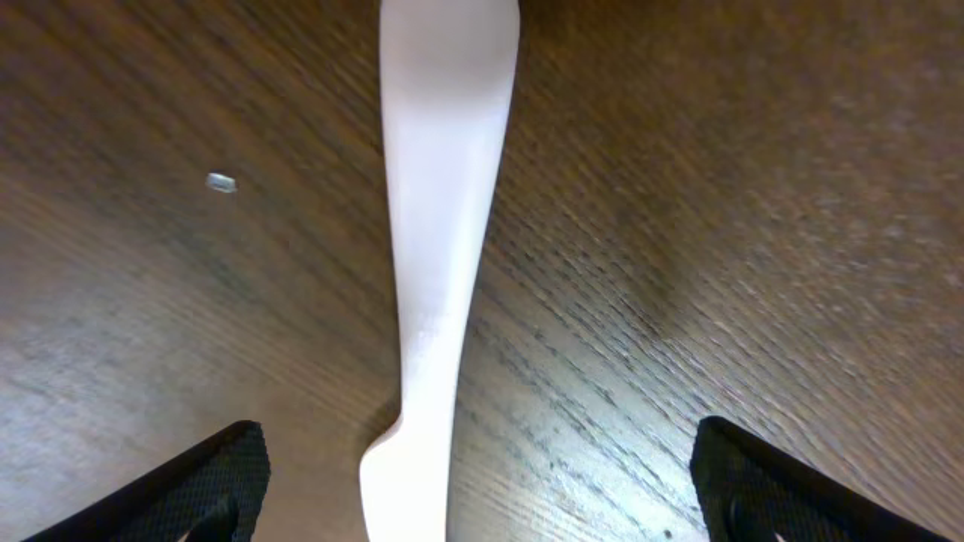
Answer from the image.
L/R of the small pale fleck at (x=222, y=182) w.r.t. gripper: Left.
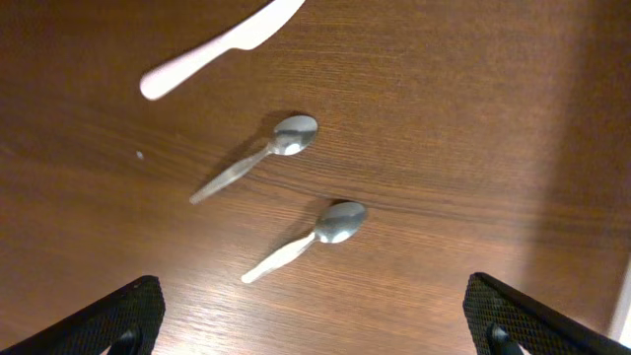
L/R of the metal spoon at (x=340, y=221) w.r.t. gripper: Right.
